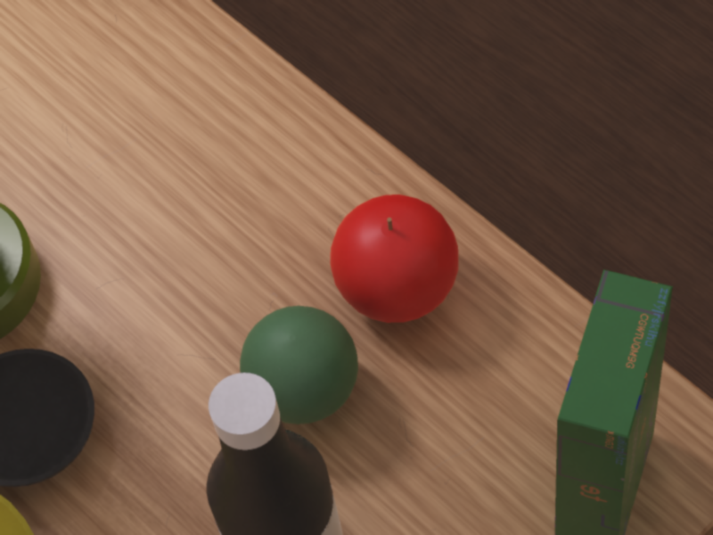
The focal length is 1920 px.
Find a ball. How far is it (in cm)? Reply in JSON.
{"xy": [302, 361], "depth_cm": 104.9}
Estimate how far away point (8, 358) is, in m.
1.110
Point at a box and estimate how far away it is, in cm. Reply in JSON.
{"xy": [610, 407], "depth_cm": 90.1}
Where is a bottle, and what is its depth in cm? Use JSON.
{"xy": [265, 467], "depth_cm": 88.1}
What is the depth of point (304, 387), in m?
1.051
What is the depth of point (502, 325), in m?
1.122
